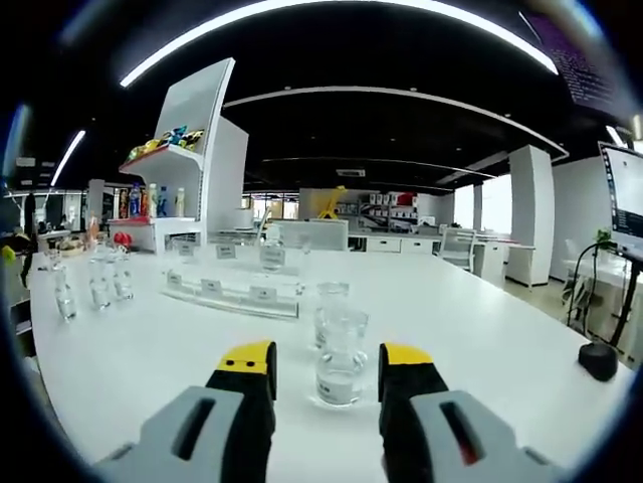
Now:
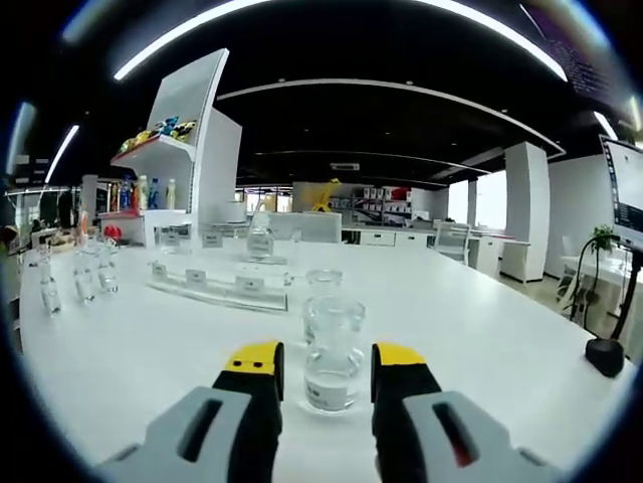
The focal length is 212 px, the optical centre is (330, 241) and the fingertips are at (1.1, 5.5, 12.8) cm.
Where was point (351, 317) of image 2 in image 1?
[357, 324]
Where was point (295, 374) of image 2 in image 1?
[307, 374]
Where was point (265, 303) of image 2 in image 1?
[278, 311]
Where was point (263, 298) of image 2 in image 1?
[276, 306]
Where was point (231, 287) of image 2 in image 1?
[245, 296]
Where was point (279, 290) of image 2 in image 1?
[291, 299]
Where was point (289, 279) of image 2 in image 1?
[300, 288]
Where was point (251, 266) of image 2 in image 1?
[264, 276]
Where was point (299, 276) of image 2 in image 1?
[310, 286]
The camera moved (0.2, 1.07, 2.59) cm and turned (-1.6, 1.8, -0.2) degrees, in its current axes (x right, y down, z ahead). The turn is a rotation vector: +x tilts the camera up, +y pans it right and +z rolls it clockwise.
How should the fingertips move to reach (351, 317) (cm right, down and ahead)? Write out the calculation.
Same point in image 1: (357, 324)
Lens distortion: small
With the camera's turn undone = (357, 324) rotated by (1.6, -1.8, 0.2) degrees = (350, 317)
Shift in x = 350 - 351 = -1 px, too small to triangulate
Estimated depth ≈ 12.8 cm
Right of the camera ≈ 1.4 cm
Down from the camera ≈ 4.8 cm
Offset = (right, down, depth) - fingertips = (1.4, 4.8, 12.8) - (1.1, 5.5, 12.8) = (0.3, -0.7, 0.0) cm
Would closing now pinch that exact spot? yes
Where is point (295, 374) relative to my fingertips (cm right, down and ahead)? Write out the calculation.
Same point in image 1: (307, 374)
Lens distortion: too large to triangulate
Estimated depth ≈ 17.5 cm
Right of the camera ≈ -3.3 cm
Down from the camera ≈ 12.9 cm
Offset = (right, down, depth) - fingertips = (-3.3, 12.9, 17.5) - (1.1, 5.5, 12.8) = (-4.4, 7.4, 4.7) cm
Would closing now pinch that exact spot? no
